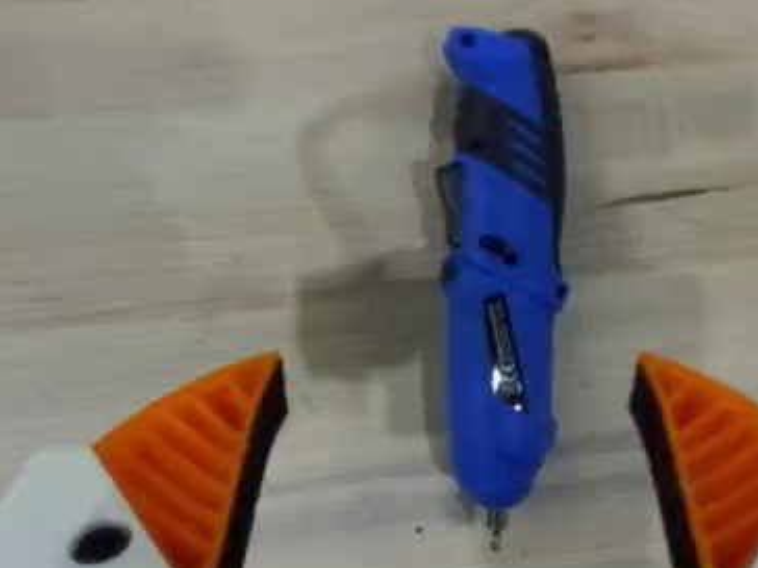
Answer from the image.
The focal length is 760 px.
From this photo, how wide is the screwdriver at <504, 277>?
5.2 cm

